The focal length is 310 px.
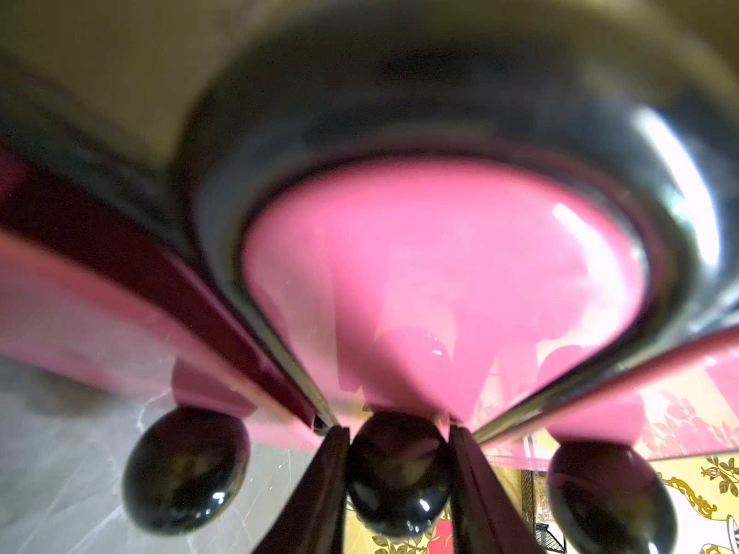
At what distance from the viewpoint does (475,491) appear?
0.067 meters

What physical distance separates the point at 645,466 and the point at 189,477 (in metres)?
0.127

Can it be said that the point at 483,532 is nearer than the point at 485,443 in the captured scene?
Yes

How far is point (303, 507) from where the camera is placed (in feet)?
0.217

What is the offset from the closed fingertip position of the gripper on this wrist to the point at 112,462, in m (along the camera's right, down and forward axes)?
(-0.091, 0.008, 0.013)

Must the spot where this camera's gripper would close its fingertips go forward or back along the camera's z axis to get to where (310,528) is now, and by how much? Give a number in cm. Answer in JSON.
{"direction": "back", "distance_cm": 3.5}

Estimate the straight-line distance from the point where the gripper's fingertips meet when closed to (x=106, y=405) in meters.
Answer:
0.090

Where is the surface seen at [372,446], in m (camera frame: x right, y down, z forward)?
(0.001, 0.043, 0.085)

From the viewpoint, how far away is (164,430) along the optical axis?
0.093 m

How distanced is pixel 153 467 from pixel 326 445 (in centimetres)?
4.6

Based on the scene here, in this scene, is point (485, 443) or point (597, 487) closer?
point (597, 487)

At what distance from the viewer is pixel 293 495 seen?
0.228ft

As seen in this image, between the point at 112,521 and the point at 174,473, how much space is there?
0.050m

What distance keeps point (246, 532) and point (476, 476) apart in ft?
0.716

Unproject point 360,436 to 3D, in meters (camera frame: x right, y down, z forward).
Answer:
(-0.002, 0.042, 0.090)

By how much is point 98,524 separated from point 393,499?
9.9 cm

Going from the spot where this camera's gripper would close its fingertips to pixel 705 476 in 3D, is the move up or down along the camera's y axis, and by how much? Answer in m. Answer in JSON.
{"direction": "down", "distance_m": 0.334}

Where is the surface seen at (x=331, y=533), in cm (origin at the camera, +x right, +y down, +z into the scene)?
(-0.8, 5.4, 7.2)

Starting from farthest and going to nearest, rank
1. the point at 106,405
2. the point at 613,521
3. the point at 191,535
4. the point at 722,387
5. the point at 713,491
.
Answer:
the point at 713,491 > the point at 191,535 > the point at 106,405 > the point at 613,521 > the point at 722,387

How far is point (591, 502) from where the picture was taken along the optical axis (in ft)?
0.260

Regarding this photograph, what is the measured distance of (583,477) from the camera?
0.083 m

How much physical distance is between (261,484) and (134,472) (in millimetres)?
174

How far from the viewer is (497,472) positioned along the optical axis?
1.996ft

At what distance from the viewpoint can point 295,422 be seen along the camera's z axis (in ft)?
0.338

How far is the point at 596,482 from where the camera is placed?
81 millimetres

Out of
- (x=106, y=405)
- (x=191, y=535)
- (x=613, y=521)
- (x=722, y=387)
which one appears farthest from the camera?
(x=191, y=535)

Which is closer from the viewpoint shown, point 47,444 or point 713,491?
point 47,444
